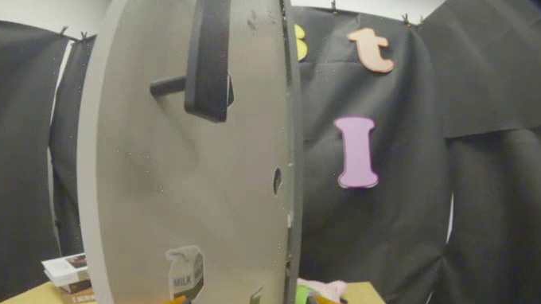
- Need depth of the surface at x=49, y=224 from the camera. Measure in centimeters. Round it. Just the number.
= 83
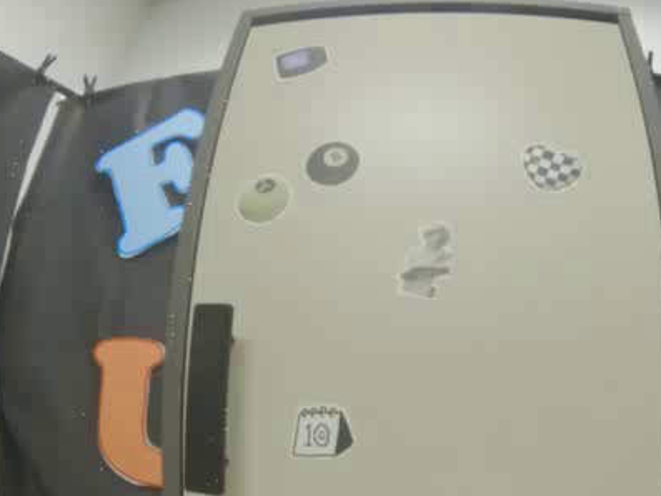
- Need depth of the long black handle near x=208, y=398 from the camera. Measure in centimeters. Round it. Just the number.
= 42
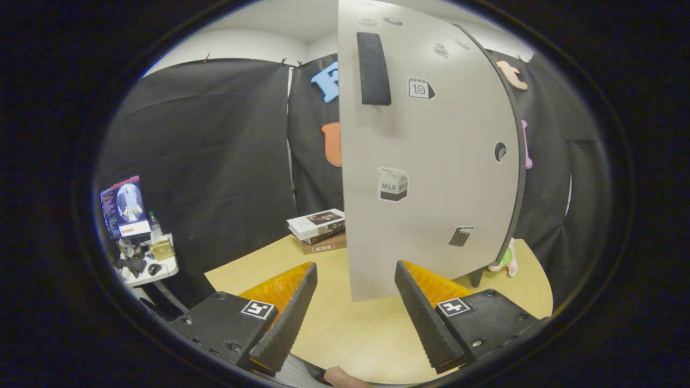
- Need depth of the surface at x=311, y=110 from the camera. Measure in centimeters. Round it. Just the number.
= 97
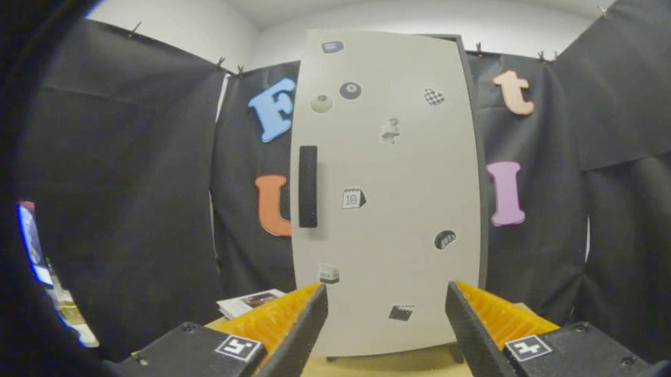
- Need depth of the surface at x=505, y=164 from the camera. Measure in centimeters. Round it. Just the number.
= 87
